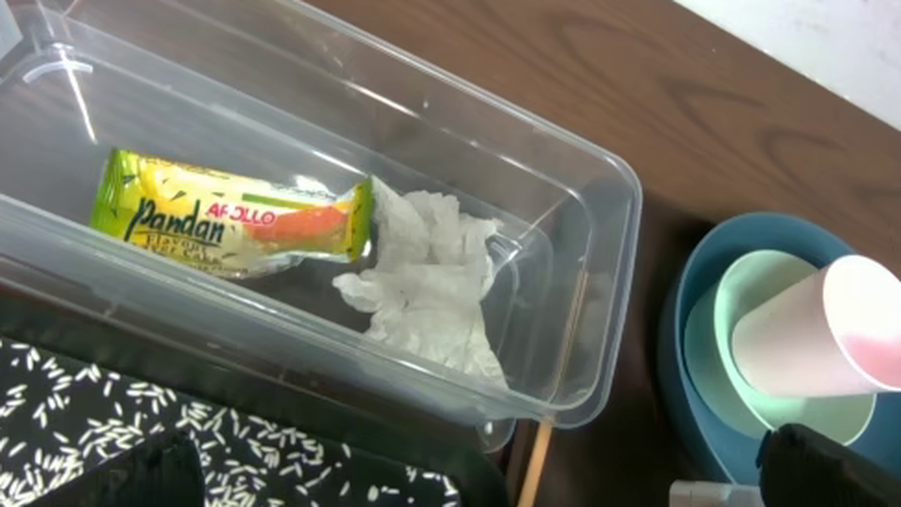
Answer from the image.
**Scanning the camera image from right to left, does the cup show up later than the gripper?
1: yes
2: no**
2

**Would an arrow drawn from the gripper pointing toward the cup aim to the left or right?
1: right
2: left**
1

